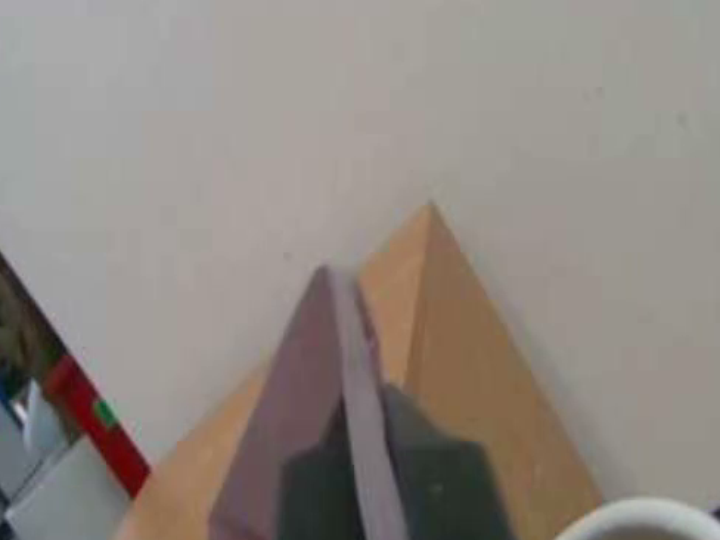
(1) At what distance from the camera does the surface at column 148, row 214 appear?
A) 529mm
B) 766mm
C) 252mm
D) 365mm
Solution: B
(2) Quick one: depth of the surface at column 716, row 219?
A) 442mm
B) 695mm
Solution: B
(3) The surface at column 257, row 199 and the surface at column 118, row 430: which is further from the camera?
A) the surface at column 257, row 199
B) the surface at column 118, row 430
Solution: B
(4) What distance is the surface at column 568, row 397 from the camera at?
A) 521mm
B) 755mm
Solution: B
